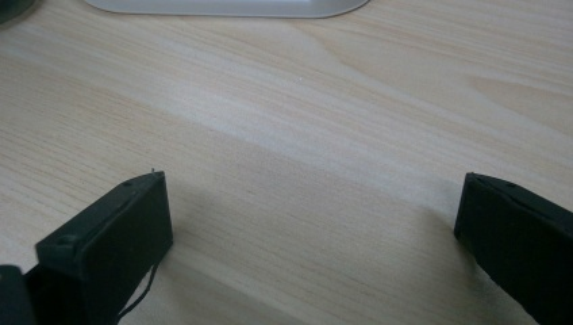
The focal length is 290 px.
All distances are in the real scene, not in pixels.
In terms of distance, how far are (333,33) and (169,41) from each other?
7.9 centimetres

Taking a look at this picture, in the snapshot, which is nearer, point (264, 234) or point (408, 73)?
point (264, 234)

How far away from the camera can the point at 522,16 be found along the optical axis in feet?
0.477

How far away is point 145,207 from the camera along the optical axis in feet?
0.239

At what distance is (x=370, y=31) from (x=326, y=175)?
0.081 meters

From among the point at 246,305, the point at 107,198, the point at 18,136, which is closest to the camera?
the point at 107,198

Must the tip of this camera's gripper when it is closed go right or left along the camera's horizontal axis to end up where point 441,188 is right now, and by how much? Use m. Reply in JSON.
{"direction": "right", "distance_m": 0.047}

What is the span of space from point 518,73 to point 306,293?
13.1 cm

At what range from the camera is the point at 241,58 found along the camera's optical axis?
0.135 meters

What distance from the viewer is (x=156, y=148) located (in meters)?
0.114

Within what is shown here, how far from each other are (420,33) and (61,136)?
0.166 meters

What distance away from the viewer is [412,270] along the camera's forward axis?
0.304 ft

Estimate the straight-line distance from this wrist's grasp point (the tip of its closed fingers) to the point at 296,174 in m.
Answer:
0.007

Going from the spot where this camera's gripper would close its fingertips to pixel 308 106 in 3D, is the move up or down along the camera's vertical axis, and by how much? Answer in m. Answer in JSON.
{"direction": "up", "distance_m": 0.030}

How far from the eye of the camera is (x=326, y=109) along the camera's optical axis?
0.122 metres

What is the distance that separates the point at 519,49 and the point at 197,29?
0.502ft

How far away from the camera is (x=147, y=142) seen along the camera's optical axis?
116mm

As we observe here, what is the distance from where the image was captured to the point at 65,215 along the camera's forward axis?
10.3 centimetres

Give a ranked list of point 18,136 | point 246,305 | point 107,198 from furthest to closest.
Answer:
point 18,136 > point 246,305 > point 107,198

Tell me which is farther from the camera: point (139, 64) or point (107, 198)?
point (139, 64)

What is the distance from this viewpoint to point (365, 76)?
12.9 cm

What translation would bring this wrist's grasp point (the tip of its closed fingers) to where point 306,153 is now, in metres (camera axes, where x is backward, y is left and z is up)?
(0.000, 0.001, 0.010)

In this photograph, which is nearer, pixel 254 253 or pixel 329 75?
pixel 254 253

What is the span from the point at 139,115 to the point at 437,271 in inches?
4.91

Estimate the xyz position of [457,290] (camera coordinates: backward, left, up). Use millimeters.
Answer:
(-90, -53, -40)

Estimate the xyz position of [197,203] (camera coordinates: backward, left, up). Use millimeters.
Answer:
(-104, 31, -15)

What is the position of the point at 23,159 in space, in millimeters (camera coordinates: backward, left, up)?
(-113, 102, 1)
